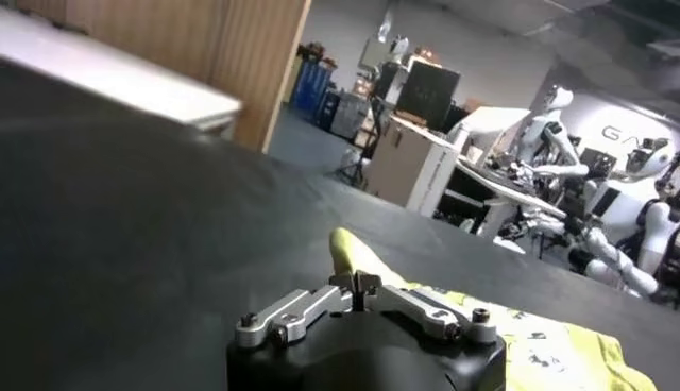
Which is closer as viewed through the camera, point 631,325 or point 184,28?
point 631,325

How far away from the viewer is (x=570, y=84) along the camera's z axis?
20.039 ft

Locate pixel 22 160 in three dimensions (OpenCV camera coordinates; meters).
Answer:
(-0.282, -0.032, 0.307)

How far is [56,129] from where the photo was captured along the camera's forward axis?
1.281 feet

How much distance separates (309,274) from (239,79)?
1.056 meters

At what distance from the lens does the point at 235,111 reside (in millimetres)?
1030

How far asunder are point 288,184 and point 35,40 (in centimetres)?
74.2

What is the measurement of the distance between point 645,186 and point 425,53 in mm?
5687

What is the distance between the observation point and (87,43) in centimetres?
102.8

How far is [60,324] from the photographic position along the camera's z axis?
0.591 ft

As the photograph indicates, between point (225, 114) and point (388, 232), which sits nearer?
point (388, 232)

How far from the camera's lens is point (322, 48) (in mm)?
6873

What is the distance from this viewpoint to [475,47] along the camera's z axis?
650.9 centimetres

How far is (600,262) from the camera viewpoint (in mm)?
1782

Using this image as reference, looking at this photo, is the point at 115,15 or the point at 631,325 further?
the point at 115,15

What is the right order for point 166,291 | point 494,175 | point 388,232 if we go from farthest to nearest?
1. point 494,175
2. point 388,232
3. point 166,291

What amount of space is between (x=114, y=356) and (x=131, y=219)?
14.1 cm

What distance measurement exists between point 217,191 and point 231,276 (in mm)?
156

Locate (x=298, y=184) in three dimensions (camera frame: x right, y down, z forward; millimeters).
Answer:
(-63, -18, 524)

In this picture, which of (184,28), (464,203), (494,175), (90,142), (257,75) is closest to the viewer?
(90,142)

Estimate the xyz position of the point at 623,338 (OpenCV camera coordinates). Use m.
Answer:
(0.371, 0.186, 0.454)

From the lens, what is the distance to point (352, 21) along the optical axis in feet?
21.862

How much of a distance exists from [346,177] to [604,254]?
2.607 metres
